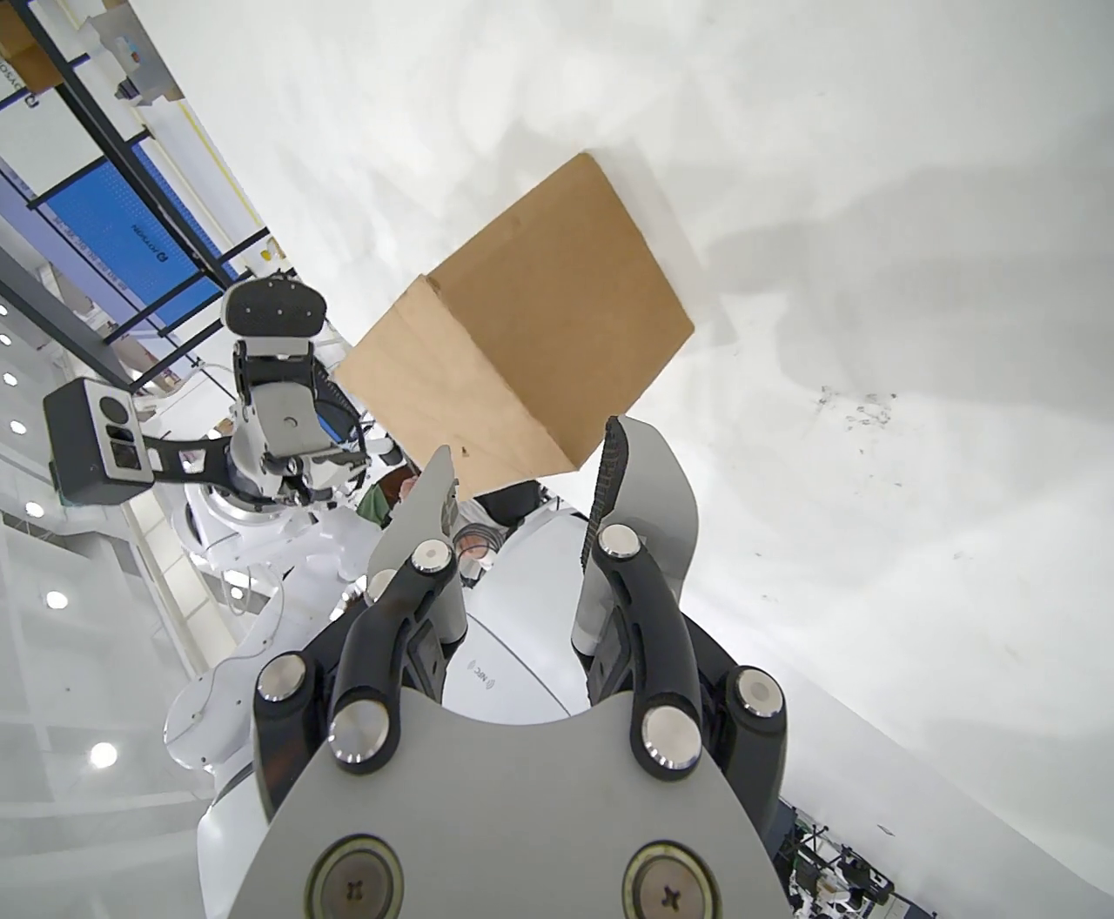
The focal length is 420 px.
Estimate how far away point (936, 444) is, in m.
0.12
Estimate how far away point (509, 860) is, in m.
0.05
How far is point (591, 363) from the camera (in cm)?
14.2
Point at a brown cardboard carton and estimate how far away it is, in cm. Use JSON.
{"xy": [508, 355], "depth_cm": 12.8}
